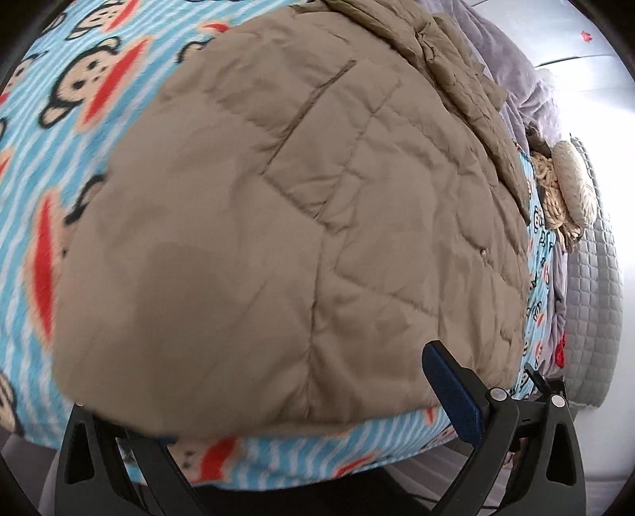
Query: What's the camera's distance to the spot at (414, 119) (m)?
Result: 0.150
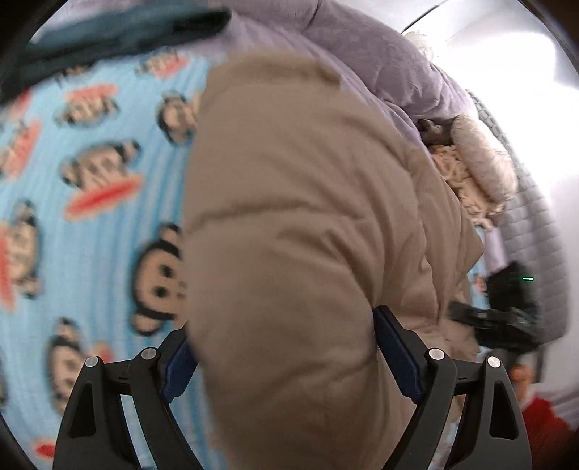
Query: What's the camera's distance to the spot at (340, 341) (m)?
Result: 0.083
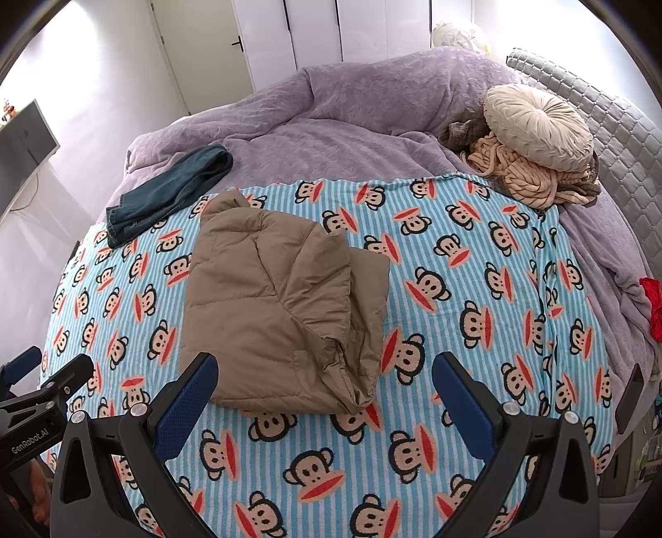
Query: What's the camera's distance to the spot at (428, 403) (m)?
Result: 0.321
